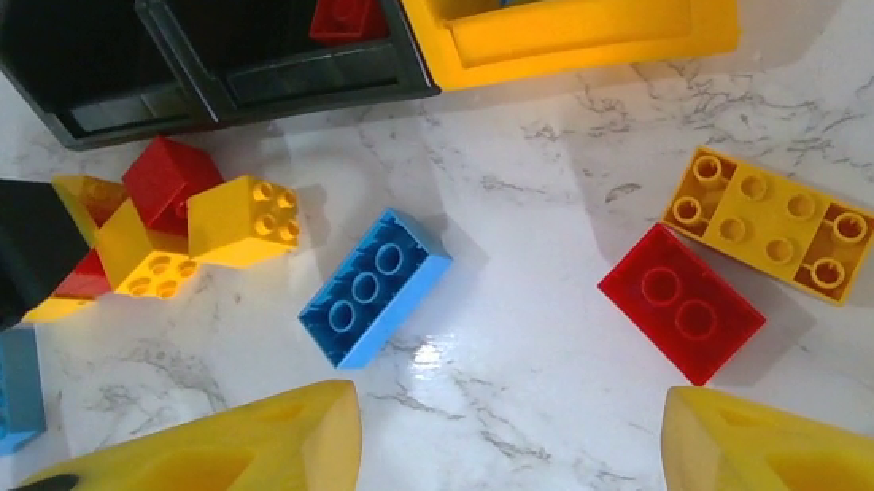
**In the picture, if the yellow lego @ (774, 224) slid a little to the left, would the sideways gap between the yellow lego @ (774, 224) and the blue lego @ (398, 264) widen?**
no

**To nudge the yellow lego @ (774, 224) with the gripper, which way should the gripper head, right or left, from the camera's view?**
right

